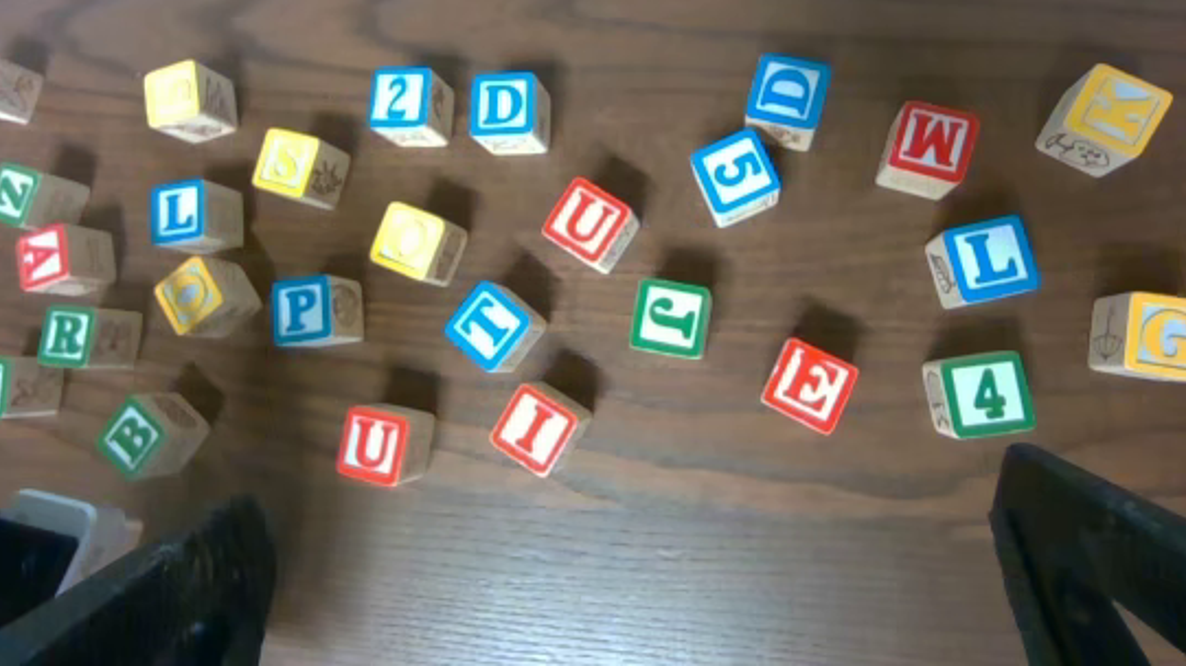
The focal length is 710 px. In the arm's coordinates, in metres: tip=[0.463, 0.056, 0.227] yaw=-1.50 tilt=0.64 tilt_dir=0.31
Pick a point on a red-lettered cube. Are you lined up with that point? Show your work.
Red-lettered cube: at (807, 391)
Going straight down, the gripper lands at: (700, 446)
Gap right in the picture ≈ 0.045 m
Gap up in the picture ≈ 0.024 m
Picture right, in the arm's axes = (cos(yaw), sin(yaw)) = (cos(-1.50), sin(-1.50)) = (0.071, -0.997)
Picture up, in the arm's axes = (-sin(yaw), cos(yaw)) = (0.997, 0.071)
Move = gap right × picture right + gap up × picture up = 0.045 × (0.071, -0.997) + 0.024 × (0.997, 0.071) = (0.027, -0.043) m
New position = tip + move = (0.463, 0.056) + (0.027, -0.043) = (0.490, 0.013) m
Distance to move = √(0.027² + (-0.043)²) = 0.051 m
Lined up (within 0.02 m)? 0.051 ≥ 0.02, so no
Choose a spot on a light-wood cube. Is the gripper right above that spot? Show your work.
Light-wood cube: at (209, 301)
Going straight down, the gripper lands at: (700, 446)
Gap right in the picture ≈ -0.233 m
Gap up in the picture ≈ 0.066 m
Picture right, in the arm's axes = (cos(yaw), sin(yaw)) = (cos(-1.50), sin(-1.50)) = (0.071, -0.997)
Picture up, in the arm's axes = (-sin(yaw), cos(yaw)) = (0.997, 0.071)
Move = gap right × picture right + gap up × picture up = -0.233 × (0.071, -0.997) + 0.066 × (0.997, 0.071) = (0.049, 0.237) m
New position = tip + move = (0.463, 0.056) + (0.049, 0.237) = (0.512, 0.293) m
Distance to move = √(0.049² + 0.237²) = 0.242 m
Lined up (within 0.02 m)? 0.242 ≥ 0.02, so no
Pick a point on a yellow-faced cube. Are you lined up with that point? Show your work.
Yellow-faced cube: at (419, 246)
Going straight down, the gripper lands at: (700, 446)
Gap right in the picture ≈ -0.124 m
Gap up in the picture ≈ 0.089 m
Picture right, in the arm's axes = (cos(yaw), sin(yaw)) = (cos(-1.50), sin(-1.50)) = (0.071, -0.997)
Picture up, in the arm's axes = (-sin(yaw), cos(yaw)) = (0.997, 0.071)
Move = gap right × picture right + gap up × picture up = -0.124 × (0.071, -0.997) + 0.089 × (0.997, 0.071) = (0.080, 0.130) m
New position = tip + move = (0.463, 0.056) + (0.080, 0.130) = (0.543, 0.186) m
Distance to move = √(0.080² + 0.130²) = 0.153 m
Lined up (within 0.02 m)? 0.153 ≥ 0.02, so no
